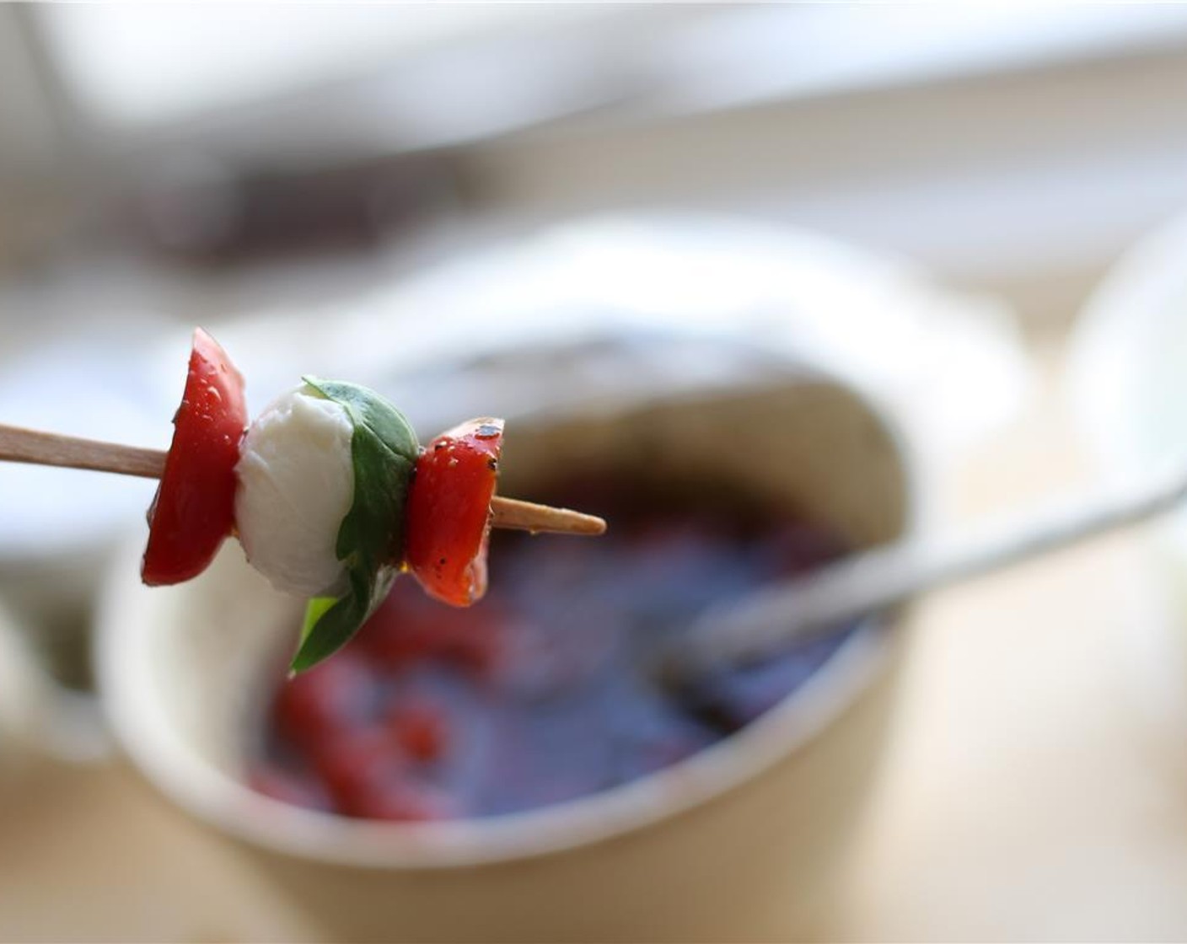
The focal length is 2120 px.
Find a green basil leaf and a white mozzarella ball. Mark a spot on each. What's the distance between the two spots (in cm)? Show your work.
Green basil leaf: pixel (364, 519), depth: about 23.2 cm
White mozzarella ball: pixel (297, 491), depth: about 23.3 cm
Offset across the image: about 0.8 cm
Depth offset = 23.3 - 23.2 = 0.1 cm
Distance = sqrt(offset across the image^2 + depth offset^2) = sqrt(0.8^2 + 0.1^2) = 0.8 cm
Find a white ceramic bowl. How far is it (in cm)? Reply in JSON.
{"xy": [603, 843], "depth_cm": 30.7}
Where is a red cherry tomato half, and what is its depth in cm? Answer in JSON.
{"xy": [197, 470], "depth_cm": 23.2}
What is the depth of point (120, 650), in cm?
36.2
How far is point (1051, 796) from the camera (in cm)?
37.9
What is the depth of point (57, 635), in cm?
44.5
